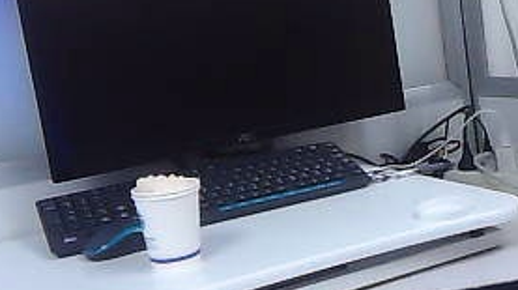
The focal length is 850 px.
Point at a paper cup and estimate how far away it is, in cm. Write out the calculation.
Location: (165, 197)
Edges: (165, 176), (165, 262)
Apparent span = 262 - 176 = 86 px
Actual span ~ 9.3 cm
Depth = focal length * actual span / apparent span = 850 * 9.3 / 86 = 91.9 cm
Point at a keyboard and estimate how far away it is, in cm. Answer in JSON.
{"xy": [240, 184], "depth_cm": 114.3}
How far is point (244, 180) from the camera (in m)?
1.150
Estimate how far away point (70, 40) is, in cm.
111.3
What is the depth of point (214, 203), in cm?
108.0
